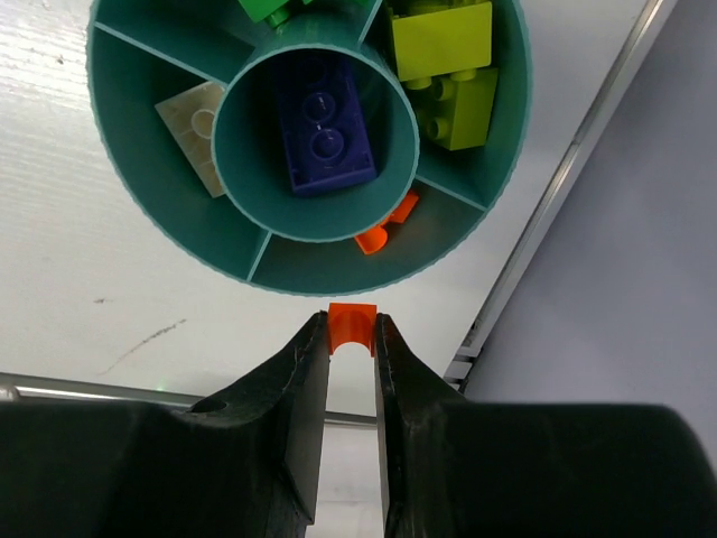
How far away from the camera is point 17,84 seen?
222 mm

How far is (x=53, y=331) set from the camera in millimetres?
318

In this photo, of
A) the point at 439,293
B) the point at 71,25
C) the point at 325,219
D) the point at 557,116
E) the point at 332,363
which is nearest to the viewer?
the point at 332,363

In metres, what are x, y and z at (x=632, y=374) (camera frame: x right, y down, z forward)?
(0.146, 0.060, 0.242)

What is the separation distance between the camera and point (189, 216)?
18.8 centimetres

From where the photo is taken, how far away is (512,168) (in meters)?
0.16

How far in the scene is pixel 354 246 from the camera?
0.22 metres

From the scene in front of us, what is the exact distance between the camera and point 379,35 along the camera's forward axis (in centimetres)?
15.7

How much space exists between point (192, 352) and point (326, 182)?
23.6 centimetres

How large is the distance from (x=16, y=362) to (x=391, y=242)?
1.039ft

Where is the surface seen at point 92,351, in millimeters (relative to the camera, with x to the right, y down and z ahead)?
(-210, 64, 333)

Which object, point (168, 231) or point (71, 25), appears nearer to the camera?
point (168, 231)

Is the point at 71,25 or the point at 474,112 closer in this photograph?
the point at 474,112

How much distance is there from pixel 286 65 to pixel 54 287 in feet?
0.78

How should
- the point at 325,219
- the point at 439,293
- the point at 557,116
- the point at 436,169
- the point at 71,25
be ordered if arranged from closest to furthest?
the point at 325,219, the point at 436,169, the point at 71,25, the point at 557,116, the point at 439,293

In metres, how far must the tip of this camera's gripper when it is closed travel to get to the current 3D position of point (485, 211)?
0.07

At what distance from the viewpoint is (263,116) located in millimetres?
176

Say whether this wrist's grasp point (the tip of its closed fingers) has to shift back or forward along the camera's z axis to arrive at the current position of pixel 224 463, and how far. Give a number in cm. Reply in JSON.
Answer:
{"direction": "back", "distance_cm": 10.6}

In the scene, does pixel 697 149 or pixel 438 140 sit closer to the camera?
pixel 438 140

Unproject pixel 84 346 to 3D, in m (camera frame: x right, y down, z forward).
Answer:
(-0.213, 0.060, 0.329)

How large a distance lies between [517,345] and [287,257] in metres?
0.23

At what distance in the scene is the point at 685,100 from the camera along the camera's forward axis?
23.4 cm

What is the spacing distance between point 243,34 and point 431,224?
119mm

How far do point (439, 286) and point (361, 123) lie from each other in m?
0.18

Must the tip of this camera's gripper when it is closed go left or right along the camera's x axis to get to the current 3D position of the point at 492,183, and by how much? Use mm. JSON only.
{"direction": "right", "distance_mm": 55}

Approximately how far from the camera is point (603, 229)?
0.919ft

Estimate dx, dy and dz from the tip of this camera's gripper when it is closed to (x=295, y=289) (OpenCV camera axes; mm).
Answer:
(-26, -9, 43)
